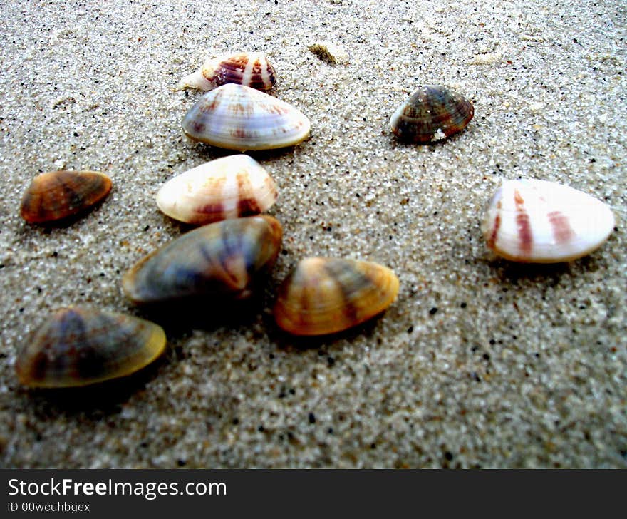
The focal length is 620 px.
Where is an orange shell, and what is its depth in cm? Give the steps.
Position in the image: (333, 294)
Opposite edges: (274, 309), (397, 280)
Apparent size = √((397 − 274)² + (309 − 280)²) = 126 px
True size ≈ 2.0 cm
Distance = focal length × true size / apparent size = 620 × 2.0 / 126 = 9.8 cm
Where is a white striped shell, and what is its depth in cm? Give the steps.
Position in the image: (545, 222)
Opposite edges: (485, 219), (613, 224)
Apparent size = √((613 − 485)² + (224 − 219)²) = 128 px
True size ≈ 2.2 cm
Distance = focal length × true size / apparent size = 620 × 2.2 / 128 = 10.7 cm
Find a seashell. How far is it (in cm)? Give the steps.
Position in the image: (207, 261)
Opposite edges: (123, 289), (281, 236)
Apparent size = √((281 − 123)² + (289 − 236)²) = 167 px
True size ≈ 2.7 cm
Distance = focal length × true size / apparent size = 620 × 2.7 / 167 = 10.0 cm
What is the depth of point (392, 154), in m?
0.132
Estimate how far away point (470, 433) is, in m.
0.091
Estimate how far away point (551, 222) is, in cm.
10.4
